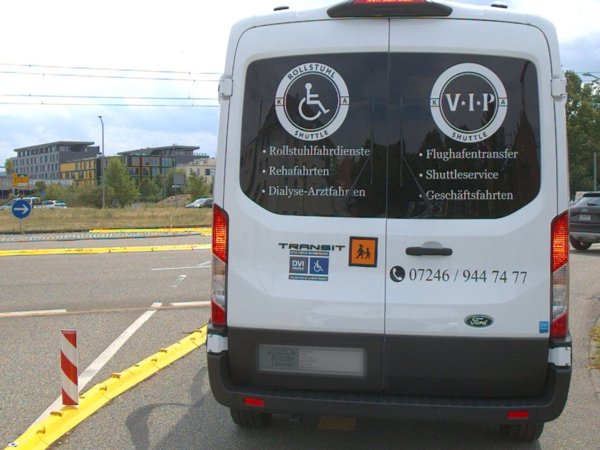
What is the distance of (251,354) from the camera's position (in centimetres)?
390

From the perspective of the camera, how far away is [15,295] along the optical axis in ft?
36.9

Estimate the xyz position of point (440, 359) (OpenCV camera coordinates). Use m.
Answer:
(0.71, 0.65, 3.77)

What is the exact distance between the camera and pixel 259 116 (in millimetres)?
4040

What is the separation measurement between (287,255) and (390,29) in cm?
127

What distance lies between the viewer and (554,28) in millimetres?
3877

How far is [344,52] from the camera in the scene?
12.8 feet

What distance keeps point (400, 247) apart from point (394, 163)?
1.37ft

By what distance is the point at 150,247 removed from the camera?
724 inches

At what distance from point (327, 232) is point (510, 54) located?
1.29 m

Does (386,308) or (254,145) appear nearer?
(386,308)

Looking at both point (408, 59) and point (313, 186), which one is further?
point (313, 186)

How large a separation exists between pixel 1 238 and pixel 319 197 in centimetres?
1993

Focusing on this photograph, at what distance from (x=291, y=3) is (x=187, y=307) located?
21.0 ft

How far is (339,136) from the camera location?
3898 mm

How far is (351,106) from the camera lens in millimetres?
3877

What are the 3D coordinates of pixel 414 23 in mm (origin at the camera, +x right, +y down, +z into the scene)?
(608, -1020, 3909)

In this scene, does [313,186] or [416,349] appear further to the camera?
[313,186]

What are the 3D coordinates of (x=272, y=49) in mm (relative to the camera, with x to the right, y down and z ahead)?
(-148, -898, 3953)

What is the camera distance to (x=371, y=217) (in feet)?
12.6

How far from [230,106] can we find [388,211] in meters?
1.02
